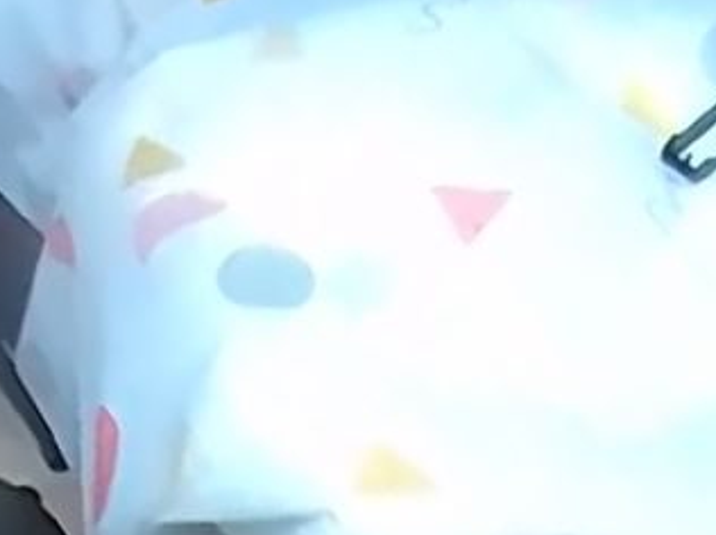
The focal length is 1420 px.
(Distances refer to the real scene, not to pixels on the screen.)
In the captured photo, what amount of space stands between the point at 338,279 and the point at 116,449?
94mm

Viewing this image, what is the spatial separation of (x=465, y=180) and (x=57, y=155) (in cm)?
19.3

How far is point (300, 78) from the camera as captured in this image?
51.1 cm

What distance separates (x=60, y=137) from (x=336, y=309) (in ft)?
0.592

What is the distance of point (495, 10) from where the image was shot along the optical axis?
0.513 metres

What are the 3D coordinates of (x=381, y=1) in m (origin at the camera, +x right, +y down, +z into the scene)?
(0.009, -0.096, 0.521)

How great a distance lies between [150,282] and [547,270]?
0.133 m

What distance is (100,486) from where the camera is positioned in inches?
18.75

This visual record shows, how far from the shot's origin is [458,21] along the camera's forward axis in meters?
0.509

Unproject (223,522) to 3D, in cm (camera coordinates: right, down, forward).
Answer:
(-4.1, 7.7, 42.8)

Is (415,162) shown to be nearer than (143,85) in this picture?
Yes

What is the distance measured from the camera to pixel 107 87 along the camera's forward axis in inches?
21.88

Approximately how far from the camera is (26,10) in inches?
23.65

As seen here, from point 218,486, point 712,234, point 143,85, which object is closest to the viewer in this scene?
point 218,486

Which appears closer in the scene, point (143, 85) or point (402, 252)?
point (402, 252)

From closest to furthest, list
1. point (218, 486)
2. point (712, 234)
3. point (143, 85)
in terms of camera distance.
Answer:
point (218, 486), point (712, 234), point (143, 85)

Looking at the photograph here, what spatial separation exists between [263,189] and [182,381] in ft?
0.242

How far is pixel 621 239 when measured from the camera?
46.5cm

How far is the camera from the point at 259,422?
43.4 centimetres

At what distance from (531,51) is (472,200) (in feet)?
0.228

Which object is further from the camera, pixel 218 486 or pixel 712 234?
pixel 712 234

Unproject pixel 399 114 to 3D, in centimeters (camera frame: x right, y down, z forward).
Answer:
(1.4, -5.2, 48.8)

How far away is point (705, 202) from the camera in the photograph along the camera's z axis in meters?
0.487
